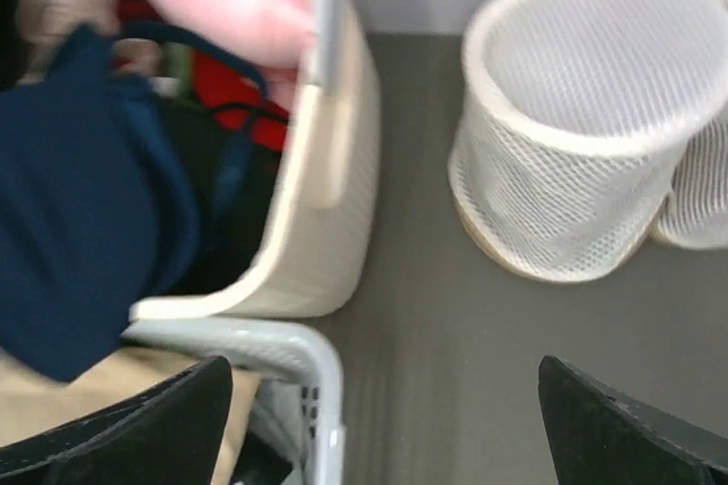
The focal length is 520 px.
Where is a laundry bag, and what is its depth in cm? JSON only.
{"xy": [597, 74], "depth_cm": 29.1}
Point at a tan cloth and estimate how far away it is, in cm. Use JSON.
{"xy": [21, 404], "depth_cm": 36.9}
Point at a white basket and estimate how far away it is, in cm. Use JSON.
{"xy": [305, 272], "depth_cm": 30.4}
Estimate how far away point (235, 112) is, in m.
0.304
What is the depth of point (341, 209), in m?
0.335
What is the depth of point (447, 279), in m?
0.424
